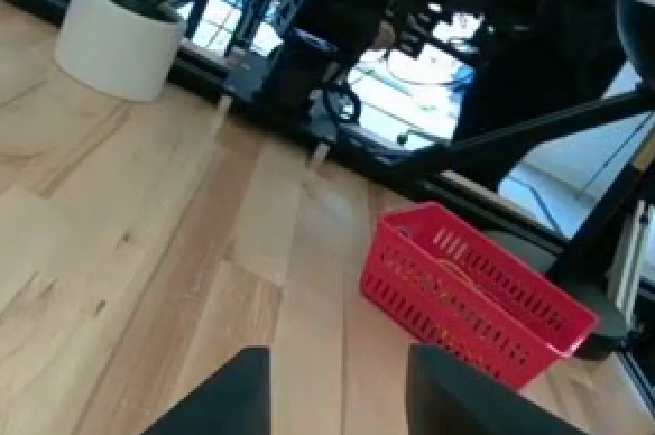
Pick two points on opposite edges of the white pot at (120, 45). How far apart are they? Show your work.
True size ~ 9.8 cm
Edges: (65, 19), (171, 62)
Apparent size = sqrt((171 - 65)**2 + (62 - 19)**2) = 114 px
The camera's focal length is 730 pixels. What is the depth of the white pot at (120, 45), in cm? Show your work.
Depth = focal length * true size / apparent size = 730 * 9.8 / 114 = 62.8 cm
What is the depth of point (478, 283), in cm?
56.9
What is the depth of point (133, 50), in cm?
60.6
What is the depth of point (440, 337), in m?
0.49
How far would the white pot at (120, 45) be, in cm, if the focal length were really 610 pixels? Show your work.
Depth = focal length * true size / apparent size = 610 * 9.8 / 114 = 52.4 cm
